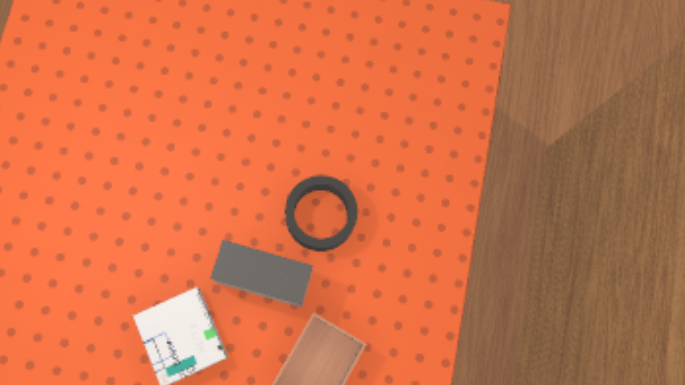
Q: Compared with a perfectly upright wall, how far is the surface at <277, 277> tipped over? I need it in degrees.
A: 90
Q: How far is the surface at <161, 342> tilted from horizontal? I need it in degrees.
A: 0
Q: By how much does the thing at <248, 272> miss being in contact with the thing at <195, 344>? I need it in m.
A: 0.025
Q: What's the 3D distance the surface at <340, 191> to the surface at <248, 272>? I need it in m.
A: 0.172
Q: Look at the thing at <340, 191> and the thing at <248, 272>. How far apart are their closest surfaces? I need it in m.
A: 0.028
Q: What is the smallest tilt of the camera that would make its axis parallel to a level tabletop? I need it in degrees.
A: 79
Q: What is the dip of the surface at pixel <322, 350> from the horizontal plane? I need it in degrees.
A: 0
